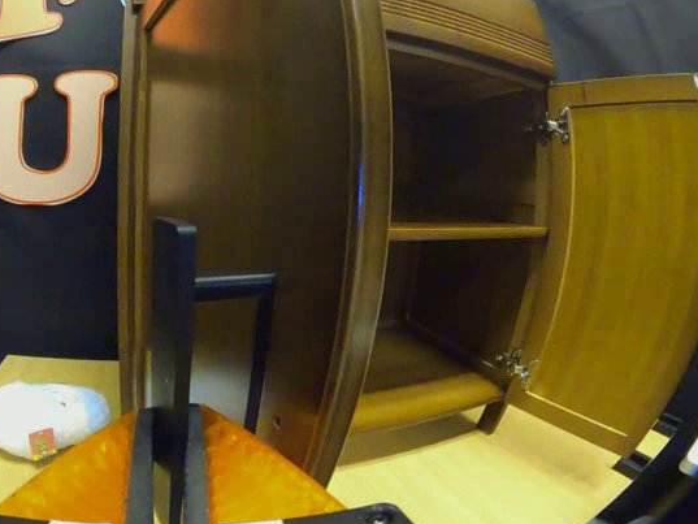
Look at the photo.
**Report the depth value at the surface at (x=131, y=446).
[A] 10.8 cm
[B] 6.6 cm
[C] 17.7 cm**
[A]

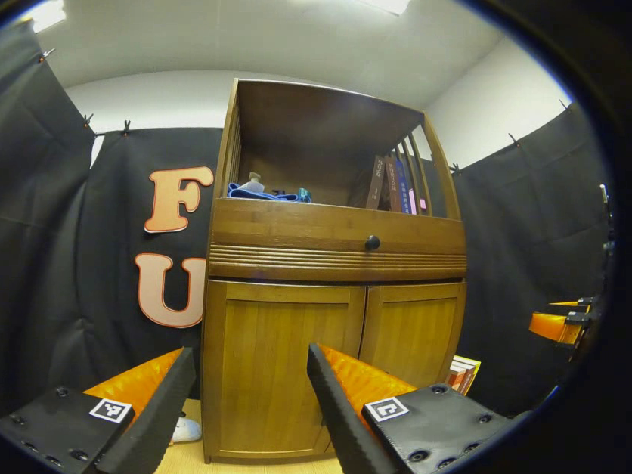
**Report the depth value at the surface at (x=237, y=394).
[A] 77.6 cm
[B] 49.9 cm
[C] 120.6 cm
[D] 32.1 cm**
[D]

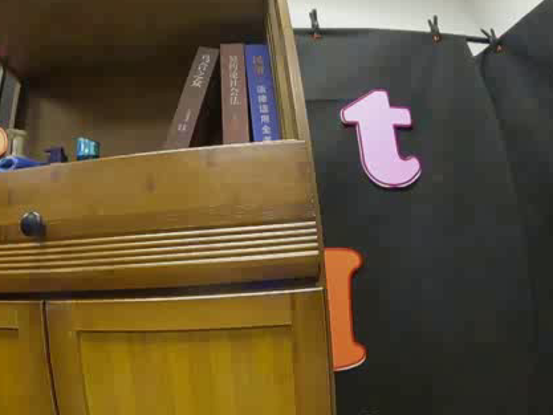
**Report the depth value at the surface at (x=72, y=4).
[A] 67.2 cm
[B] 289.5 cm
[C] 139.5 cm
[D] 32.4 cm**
[A]

